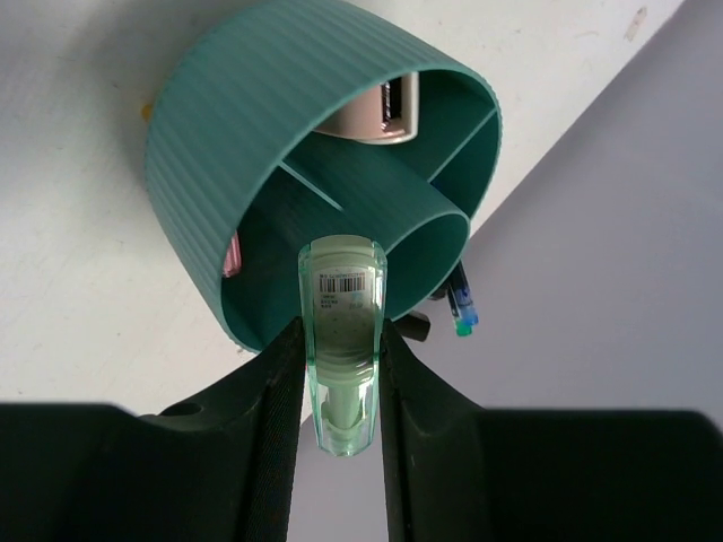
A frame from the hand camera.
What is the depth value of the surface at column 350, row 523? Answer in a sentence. Along the camera's viewing axis, the surface at column 350, row 523 is 56.2 cm out.
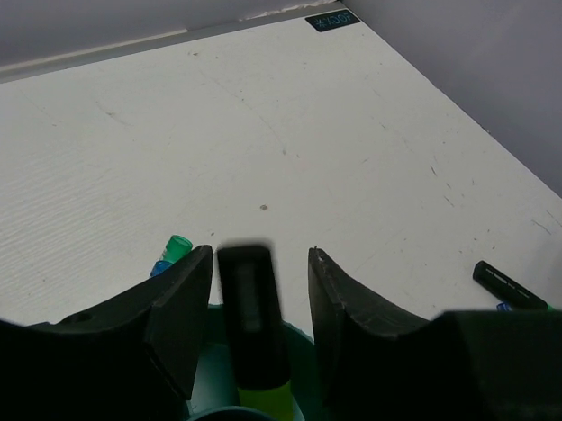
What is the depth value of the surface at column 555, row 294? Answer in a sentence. Along the camera's viewing axis, the surface at column 555, row 294 is 39.0 cm out.
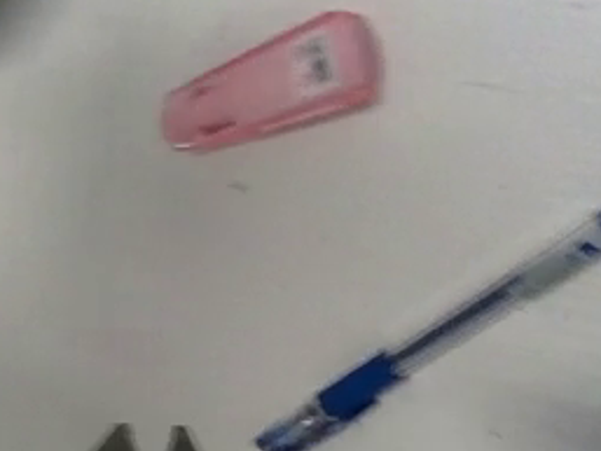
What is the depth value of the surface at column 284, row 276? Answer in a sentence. Along the camera's viewing axis, the surface at column 284, row 276 is 30.6 cm out.
